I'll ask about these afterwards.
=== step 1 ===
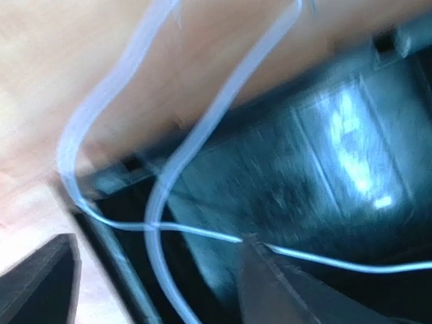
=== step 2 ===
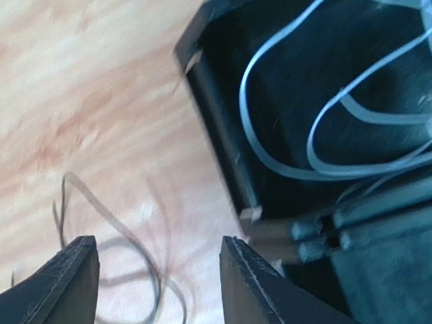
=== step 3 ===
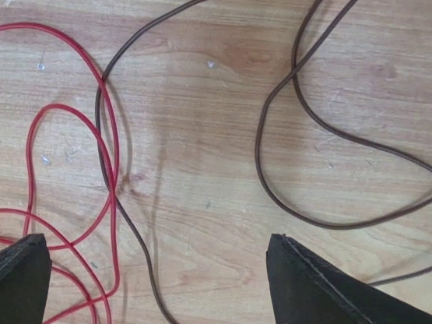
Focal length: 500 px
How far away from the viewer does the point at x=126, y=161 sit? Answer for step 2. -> 349 mm
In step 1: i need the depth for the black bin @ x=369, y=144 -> 242 mm
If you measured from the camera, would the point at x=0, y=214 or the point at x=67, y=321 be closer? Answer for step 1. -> the point at x=67, y=321
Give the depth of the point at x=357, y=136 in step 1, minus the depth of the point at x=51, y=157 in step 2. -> -126 mm
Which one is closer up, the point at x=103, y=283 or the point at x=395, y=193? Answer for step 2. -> the point at x=395, y=193
